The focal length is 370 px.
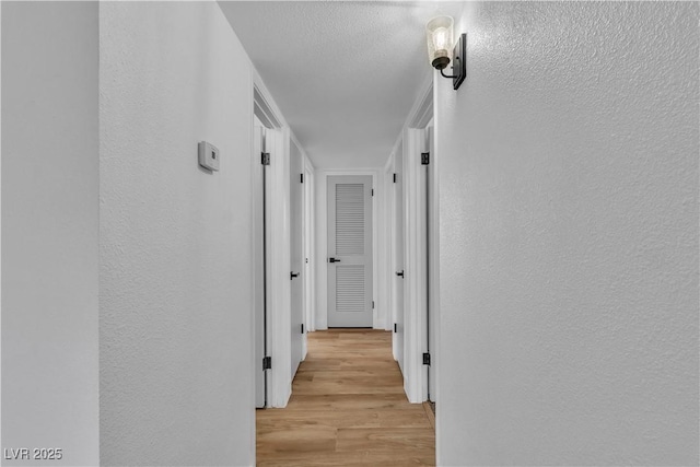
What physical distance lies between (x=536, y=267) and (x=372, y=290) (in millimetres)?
4035

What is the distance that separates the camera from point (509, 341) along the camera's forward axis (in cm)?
100

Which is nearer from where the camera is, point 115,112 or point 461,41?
point 115,112

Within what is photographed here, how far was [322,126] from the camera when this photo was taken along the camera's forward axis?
9.88 ft

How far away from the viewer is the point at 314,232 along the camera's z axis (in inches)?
189

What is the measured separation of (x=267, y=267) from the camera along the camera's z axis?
264 centimetres

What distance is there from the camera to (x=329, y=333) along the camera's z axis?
15.2ft

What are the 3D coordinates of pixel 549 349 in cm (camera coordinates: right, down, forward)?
(43, 25, 81)

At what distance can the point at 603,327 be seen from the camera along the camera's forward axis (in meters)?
0.63

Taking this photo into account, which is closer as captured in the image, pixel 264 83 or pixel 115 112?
pixel 115 112

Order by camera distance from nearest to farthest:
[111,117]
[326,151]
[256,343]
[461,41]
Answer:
[111,117] → [461,41] → [256,343] → [326,151]

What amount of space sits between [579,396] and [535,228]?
35 centimetres

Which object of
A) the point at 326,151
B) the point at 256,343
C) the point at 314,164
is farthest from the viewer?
the point at 314,164

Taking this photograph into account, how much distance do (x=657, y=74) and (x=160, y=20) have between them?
112 cm

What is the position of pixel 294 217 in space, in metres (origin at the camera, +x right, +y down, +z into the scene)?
(-0.49, -0.15, 3.31)

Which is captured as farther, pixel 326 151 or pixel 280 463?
pixel 326 151

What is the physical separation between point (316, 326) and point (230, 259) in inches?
133

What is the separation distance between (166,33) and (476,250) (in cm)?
114

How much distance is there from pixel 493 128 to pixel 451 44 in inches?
20.8

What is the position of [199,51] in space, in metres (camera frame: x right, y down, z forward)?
(-0.51, -0.61, 1.27)

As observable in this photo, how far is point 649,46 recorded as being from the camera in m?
0.54

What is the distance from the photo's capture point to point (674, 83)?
497 millimetres

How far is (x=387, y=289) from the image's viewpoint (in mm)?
4660
